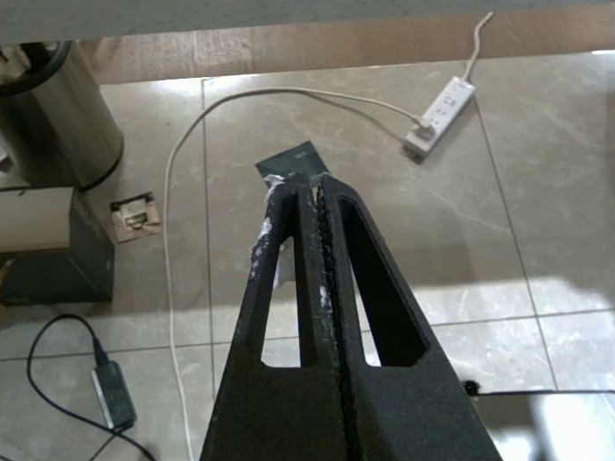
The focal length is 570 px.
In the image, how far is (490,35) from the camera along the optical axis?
1.398 m

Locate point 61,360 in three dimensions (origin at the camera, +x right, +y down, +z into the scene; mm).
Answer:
(-447, 236, 1003)

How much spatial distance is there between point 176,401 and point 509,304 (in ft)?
2.093

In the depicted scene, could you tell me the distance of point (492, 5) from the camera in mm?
320

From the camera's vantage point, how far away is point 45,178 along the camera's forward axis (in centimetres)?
108.6

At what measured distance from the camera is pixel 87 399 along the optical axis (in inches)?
38.55

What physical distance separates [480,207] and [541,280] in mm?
180

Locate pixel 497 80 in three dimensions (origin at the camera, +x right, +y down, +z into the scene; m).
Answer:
(0.428, -0.344, 1.330)

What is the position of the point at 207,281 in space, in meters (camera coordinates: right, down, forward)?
(-0.194, 0.096, 1.085)

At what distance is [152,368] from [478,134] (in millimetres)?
829

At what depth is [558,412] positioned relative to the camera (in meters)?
0.781

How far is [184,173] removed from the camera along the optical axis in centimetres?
118.0

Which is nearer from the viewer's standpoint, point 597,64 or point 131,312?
point 131,312

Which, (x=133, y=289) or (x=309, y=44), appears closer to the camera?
(x=133, y=289)

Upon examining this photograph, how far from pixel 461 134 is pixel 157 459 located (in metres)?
0.888

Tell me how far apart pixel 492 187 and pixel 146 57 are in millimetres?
831

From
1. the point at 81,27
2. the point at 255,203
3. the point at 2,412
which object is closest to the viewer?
the point at 81,27

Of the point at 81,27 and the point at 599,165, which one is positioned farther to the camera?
the point at 599,165

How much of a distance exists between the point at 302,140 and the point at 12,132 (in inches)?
22.58

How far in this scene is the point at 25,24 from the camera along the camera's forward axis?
0.284 m

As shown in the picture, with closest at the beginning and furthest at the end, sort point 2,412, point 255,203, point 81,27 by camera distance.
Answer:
1. point 81,27
2. point 2,412
3. point 255,203

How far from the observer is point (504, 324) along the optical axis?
1.089m

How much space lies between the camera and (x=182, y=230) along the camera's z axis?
1126 mm
